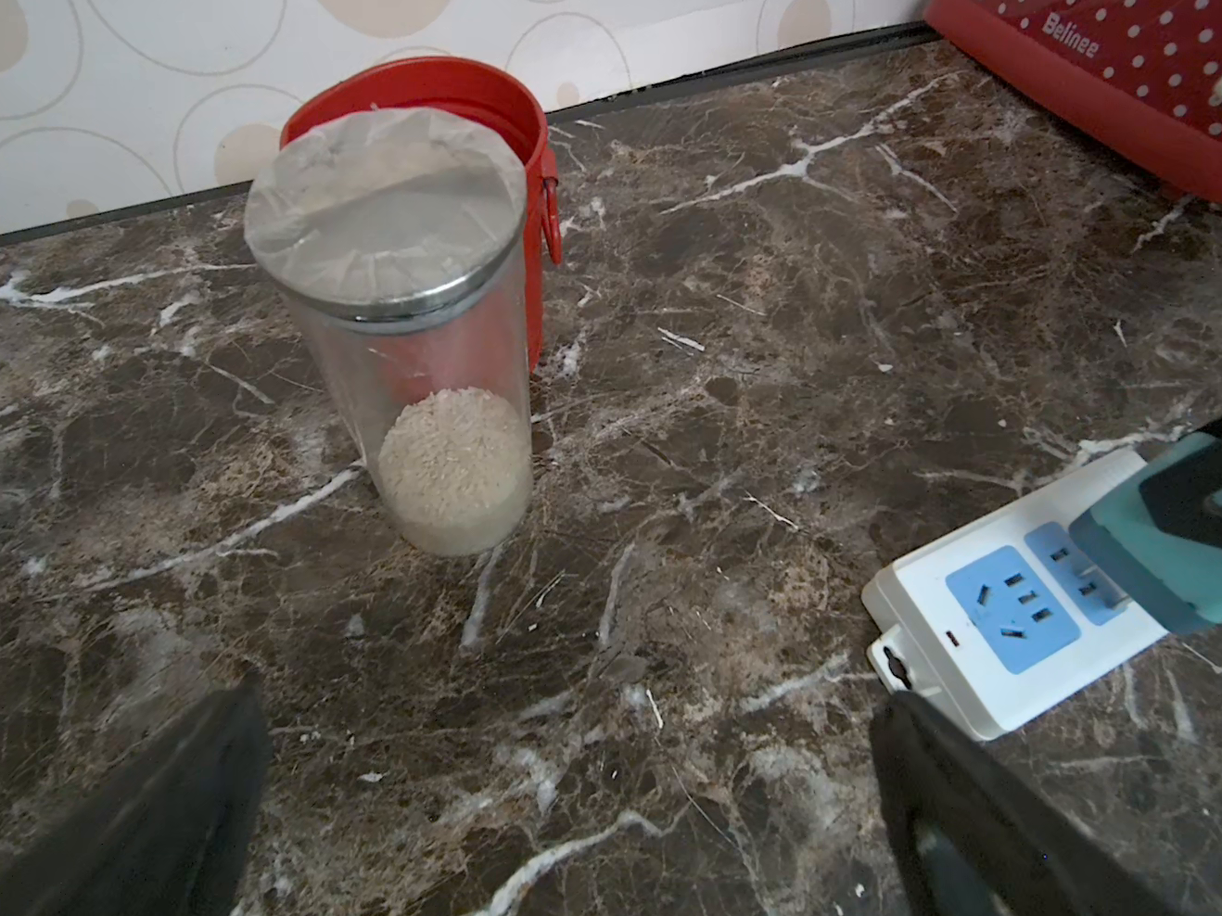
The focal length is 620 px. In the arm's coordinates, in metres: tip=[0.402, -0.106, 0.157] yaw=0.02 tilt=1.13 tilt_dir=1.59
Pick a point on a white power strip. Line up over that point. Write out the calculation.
White power strip: pixel (999, 581)
Spot straight below the gripper: (561, 811)
Offset right in the picture ≈ 0.160 m
Offset up in the picture ≈ 0.064 m
Picture right, in the arm's axes = (cos(yaw), sin(yaw)) = (cos(0.02), sin(0.02)) = (1.000, 0.020)
Picture up, in the arm's axes = (-sin(yaw), cos(yaw)) = (-0.020, 1.000)
Move = offset right * picture right + offset up * picture up = 0.160 * (1.000, 0.020) + 0.064 * (-0.020, 1.000) = (0.159, 0.067) m
Goal = tip + move = (0.402, -0.106) + (0.159, 0.067) = (0.561, -0.039) m
Length of the move = sqrt(0.159^2 + 0.067^2) = 0.173 m
Lined up already (within 0.02 m)? 0.173 >= 0.02, so no
